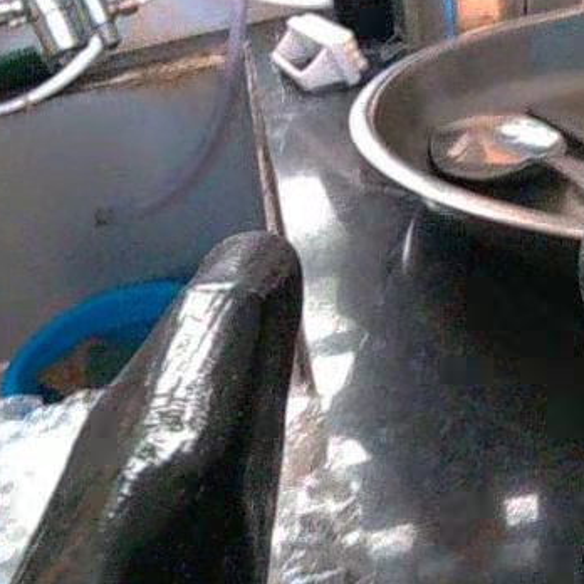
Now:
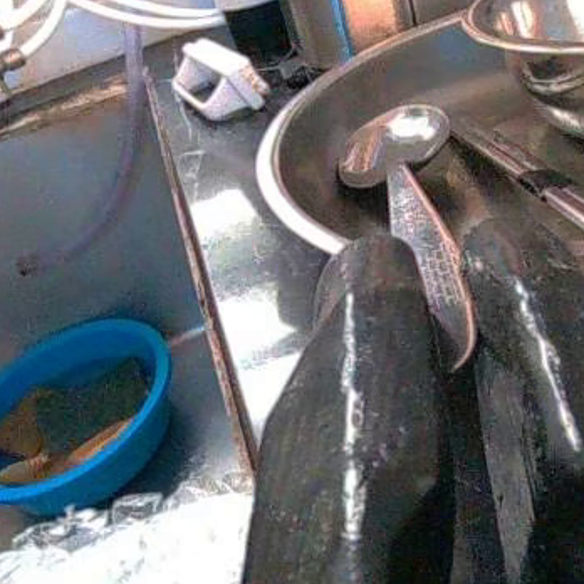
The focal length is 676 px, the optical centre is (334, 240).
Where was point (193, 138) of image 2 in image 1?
[286, 104]
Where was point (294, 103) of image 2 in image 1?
[396, 66]
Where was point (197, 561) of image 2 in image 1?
hidden
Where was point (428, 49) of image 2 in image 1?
[540, 40]
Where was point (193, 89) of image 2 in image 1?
[292, 60]
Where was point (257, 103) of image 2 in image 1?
[354, 78]
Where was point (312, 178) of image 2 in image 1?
[406, 139]
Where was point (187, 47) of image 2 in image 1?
[292, 20]
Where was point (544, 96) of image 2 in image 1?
out of view
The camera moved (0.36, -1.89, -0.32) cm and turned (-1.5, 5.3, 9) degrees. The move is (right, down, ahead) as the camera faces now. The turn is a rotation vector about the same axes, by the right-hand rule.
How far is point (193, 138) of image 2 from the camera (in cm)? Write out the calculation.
Same point in image 1: (286, 104)
Lens distortion: small
With the camera's turn undone = (286, 104) rotated by (1.5, -5.3, -9) degrees = (200, 98)
Parallax in y = 98 - 138 = -40 px
Pixels from centre = 98 - 240 = -142 px
Depth = (focal length * move down - pixels from centre * move ahead) / parallax = (676 * (-1.89) - (-142) * (-0.32)) / (-40) = (-1277.64 - 45.44) / (-40) = -1323.08 / (-40) = 33.1 cm
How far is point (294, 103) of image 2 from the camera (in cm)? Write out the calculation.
Same point in image 1: (396, 66)
Lens distortion: small
With the camera's turn undone = (396, 66) rotated by (1.5, -5.3, -9) degrees = (304, 45)
Parallax in y = 45 - 103 = -58 px
Pixels from centre = 45 - 240 = -195 px
Depth = (focal length * move down - pixels from centre * move ahead) / parallax = (676 * (-1.89) - (-195) * (-0.32)) / (-58) = (-1277.64 - 62.4) / (-58) = -1340.04 / (-58) = 23.1 cm
